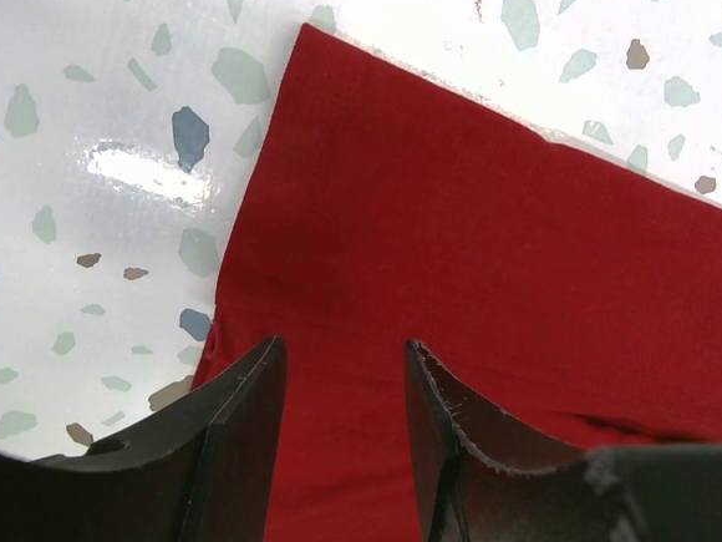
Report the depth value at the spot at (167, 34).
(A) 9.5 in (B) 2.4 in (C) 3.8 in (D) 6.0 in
D
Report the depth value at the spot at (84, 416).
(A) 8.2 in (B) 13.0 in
A
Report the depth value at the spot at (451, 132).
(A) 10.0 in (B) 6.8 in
B
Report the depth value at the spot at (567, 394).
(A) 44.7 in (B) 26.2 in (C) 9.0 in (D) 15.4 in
C
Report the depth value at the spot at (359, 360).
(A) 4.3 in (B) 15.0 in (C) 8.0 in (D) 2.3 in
C
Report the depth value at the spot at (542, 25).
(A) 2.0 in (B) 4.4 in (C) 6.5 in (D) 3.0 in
C
